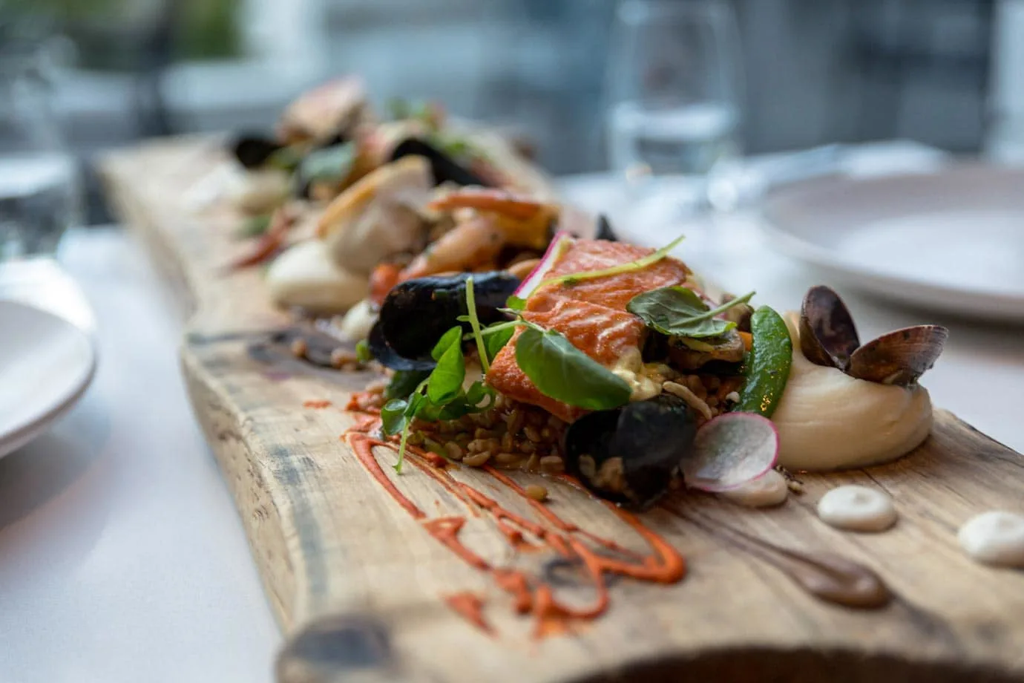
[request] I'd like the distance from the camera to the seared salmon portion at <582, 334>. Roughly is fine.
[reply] Around 22 inches
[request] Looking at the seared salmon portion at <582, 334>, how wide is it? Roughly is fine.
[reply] Around 2 inches
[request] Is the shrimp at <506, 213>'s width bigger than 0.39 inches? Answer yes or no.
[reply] Yes
